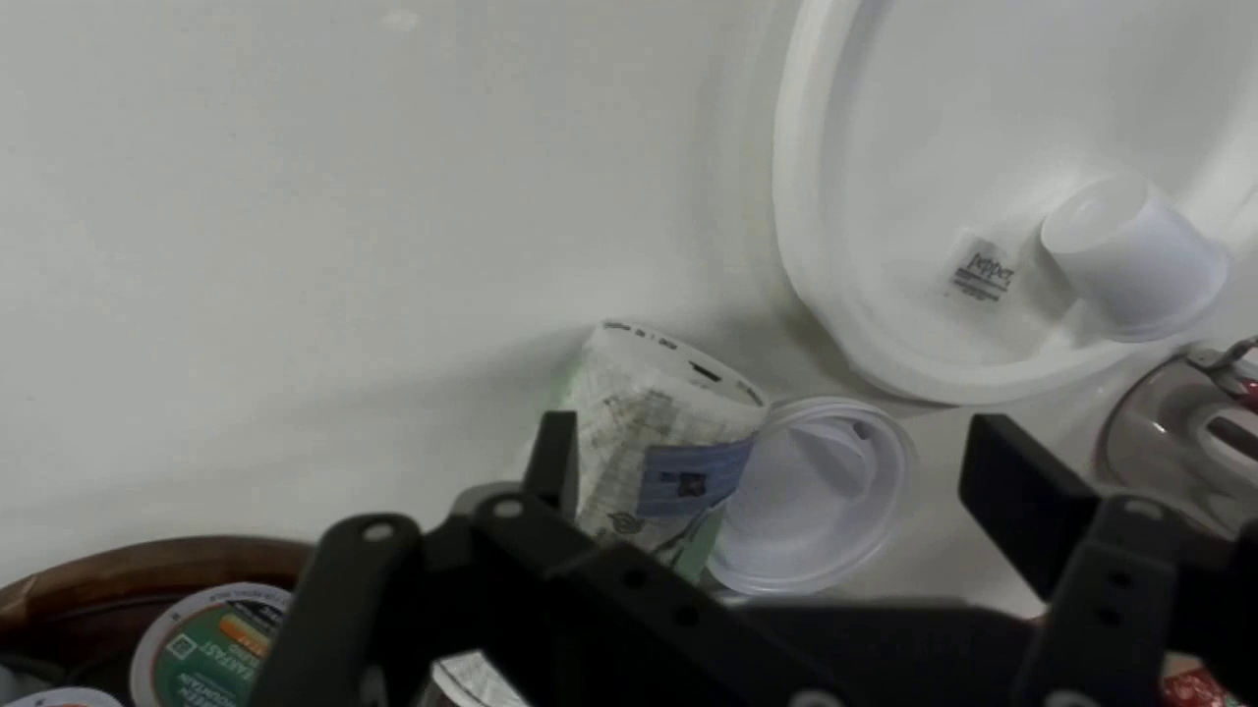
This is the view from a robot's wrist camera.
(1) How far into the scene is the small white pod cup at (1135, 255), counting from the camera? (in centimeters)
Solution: 24.3 cm
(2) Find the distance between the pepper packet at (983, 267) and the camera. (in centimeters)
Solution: 27.2 cm
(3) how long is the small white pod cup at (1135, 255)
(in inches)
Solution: 2.3 in
